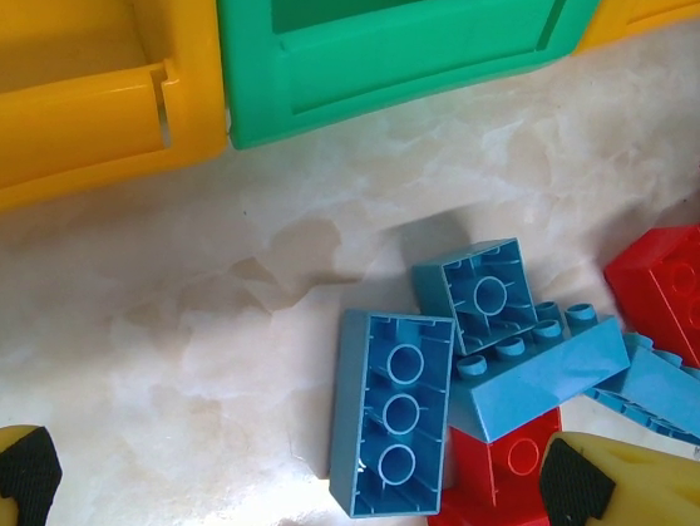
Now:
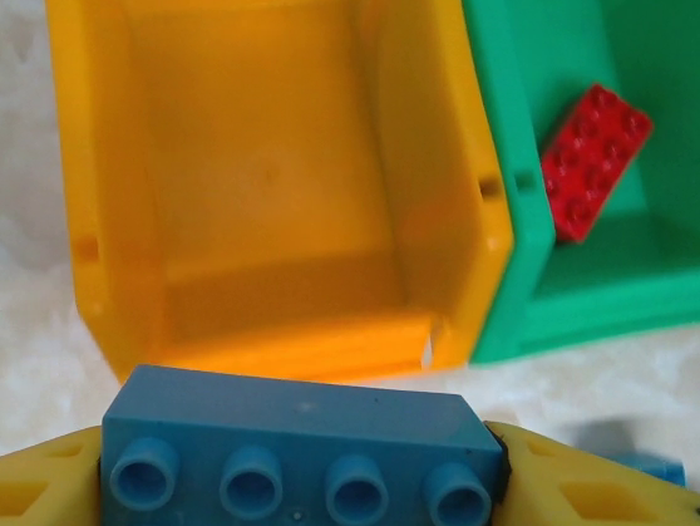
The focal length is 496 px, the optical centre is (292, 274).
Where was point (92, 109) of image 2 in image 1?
out of view
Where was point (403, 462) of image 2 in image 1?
moved
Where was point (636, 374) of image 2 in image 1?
[464, 158]
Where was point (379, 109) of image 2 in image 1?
out of view
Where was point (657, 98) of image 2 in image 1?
out of view
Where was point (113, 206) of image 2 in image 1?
out of view
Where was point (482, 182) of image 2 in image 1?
out of view
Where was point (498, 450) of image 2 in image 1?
on the gripper
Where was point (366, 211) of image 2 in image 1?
out of view
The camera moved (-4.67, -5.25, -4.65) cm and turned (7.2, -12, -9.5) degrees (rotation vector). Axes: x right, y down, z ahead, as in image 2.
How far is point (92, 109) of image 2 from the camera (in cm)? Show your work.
In image 1: out of view, so can't triangulate
Estimated depth ~ 13.5 cm
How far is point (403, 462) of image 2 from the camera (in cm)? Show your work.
In image 1: it moved, so can't triangulate
Estimated depth ~ 7.6 cm
